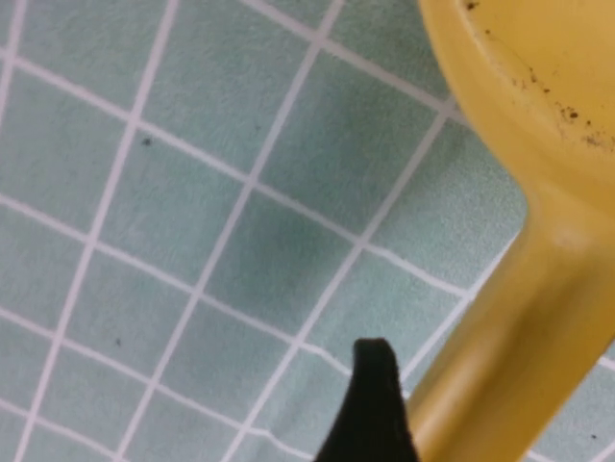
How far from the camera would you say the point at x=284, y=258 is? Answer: Approximately 223 mm.
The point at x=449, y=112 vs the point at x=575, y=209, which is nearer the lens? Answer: The point at x=575, y=209.
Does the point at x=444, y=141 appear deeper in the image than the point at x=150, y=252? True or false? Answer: False
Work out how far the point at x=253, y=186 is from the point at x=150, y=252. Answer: Around 55 mm, point to point.
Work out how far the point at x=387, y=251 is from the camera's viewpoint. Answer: The depth is 213 mm.
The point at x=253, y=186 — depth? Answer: Its depth is about 211 mm.
